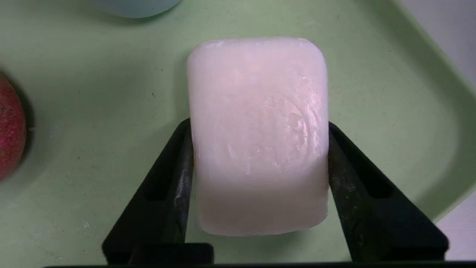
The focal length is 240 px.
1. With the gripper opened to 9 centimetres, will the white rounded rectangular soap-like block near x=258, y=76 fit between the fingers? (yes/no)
Yes.
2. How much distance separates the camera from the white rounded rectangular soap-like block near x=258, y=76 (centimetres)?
9.9 centimetres.
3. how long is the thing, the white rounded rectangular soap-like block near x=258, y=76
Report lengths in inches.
3.4 inches.
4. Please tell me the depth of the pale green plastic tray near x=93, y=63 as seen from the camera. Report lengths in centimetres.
12.4 centimetres.
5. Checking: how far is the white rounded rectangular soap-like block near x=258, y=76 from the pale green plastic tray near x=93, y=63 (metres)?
0.089 metres.
